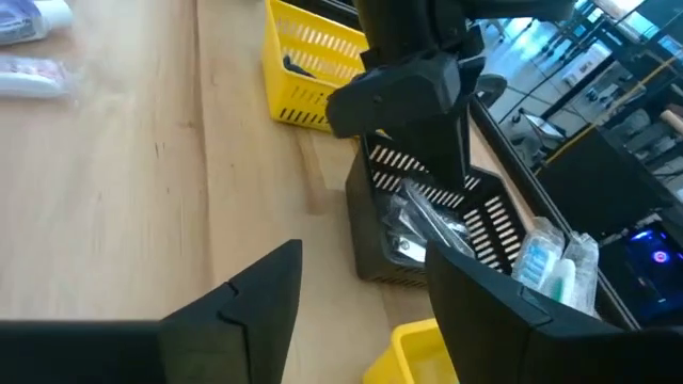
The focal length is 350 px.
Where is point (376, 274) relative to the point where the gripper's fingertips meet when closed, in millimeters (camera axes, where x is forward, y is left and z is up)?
(116, -14, -33)

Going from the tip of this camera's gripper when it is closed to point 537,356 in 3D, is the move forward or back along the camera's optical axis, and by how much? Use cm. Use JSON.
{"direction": "back", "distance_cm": 5.3}

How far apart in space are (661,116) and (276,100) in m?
2.761

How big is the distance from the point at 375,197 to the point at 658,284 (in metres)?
2.385

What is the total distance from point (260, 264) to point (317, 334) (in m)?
0.139

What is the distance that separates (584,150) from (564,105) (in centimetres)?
129.8

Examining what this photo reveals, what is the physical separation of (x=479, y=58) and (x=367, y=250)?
0.131m

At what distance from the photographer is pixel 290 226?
245mm

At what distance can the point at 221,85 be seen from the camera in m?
0.299

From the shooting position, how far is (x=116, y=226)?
7.42 inches

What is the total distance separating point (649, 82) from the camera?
227.9 centimetres

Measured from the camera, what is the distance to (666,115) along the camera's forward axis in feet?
6.697

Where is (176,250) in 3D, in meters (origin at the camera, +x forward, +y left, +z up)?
(0.197, 0.092, -0.032)

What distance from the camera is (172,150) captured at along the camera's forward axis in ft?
0.771

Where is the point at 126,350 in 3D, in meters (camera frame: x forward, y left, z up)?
(0.034, 0.021, -0.016)

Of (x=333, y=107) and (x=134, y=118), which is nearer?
(x=333, y=107)

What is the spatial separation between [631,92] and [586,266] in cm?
292.1

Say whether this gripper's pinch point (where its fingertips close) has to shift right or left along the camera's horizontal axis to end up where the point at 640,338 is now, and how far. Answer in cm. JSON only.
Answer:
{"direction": "right", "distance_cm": 2.4}

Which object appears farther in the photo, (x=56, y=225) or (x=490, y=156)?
(x=490, y=156)

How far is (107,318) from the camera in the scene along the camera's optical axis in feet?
0.532

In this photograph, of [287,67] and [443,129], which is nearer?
[443,129]

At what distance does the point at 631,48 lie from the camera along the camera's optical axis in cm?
240.5

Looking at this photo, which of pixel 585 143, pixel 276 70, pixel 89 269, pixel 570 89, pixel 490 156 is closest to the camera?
pixel 89 269

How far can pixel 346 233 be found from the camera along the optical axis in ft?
0.871

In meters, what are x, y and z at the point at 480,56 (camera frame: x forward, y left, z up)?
(0.197, -0.081, 0.079)

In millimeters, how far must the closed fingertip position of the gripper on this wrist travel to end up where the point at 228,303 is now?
54

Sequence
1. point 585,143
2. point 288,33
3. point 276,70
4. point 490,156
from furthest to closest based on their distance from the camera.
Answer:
point 585,143 → point 490,156 → point 288,33 → point 276,70
